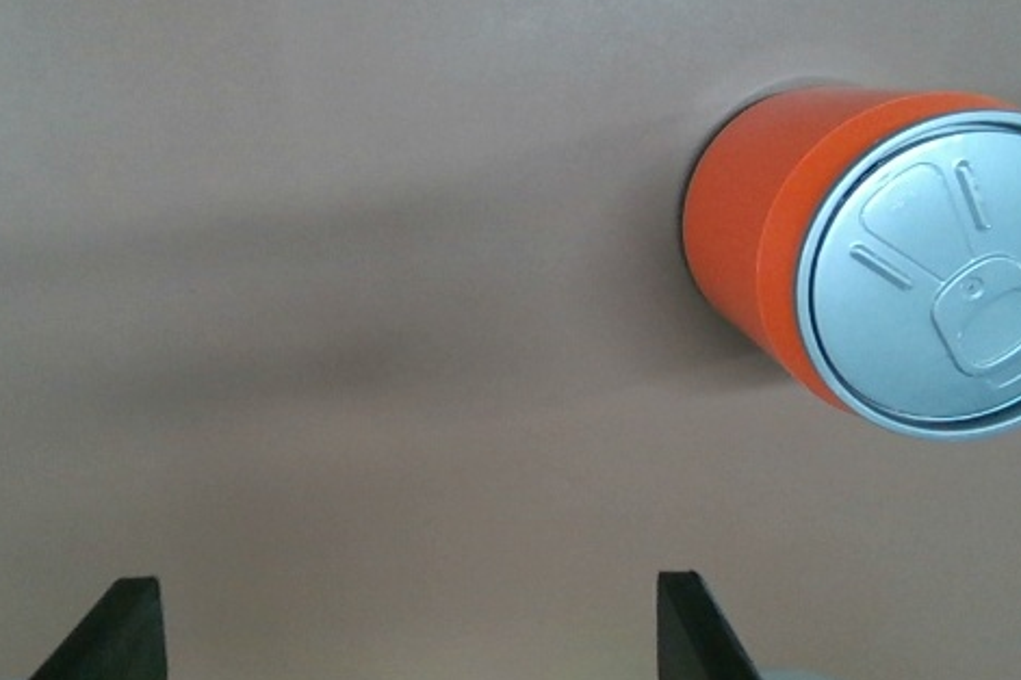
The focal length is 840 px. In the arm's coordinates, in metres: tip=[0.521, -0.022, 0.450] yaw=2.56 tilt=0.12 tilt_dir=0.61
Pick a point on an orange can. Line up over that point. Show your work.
Orange can: pixel (905, 267)
Going straight down, the gripper lands at: (472, 223)
Offset right in the picture ≈ 0.214 m
Offset up in the picture ≈ 0.010 m (as if seen from straight overhead; perspective puts the point's pixel below the landing spot)
Picture right, in the arm's axes = (cos(yaw), sin(yaw)) = (cos(2.56), sin(2.56)) = (-0.836, 0.549)
Picture up, in the arm's axes = (-sin(yaw), cos(yaw)) = (-0.549, -0.836)
Move = offset right · picture right + offset up · picture up = 0.214 · (-0.836, 0.549) + 0.010 · (-0.549, -0.836) = (-0.184, 0.109) m
Target = tip + move = (0.521, -0.022) + (-0.184, 0.109) = (0.337, 0.087) m
Distance to move = √((-0.184)² + 0.109²) = 0.214 m
Lined up before moving (within 0.02 m)? 0.214 ≥ 0.02, so no
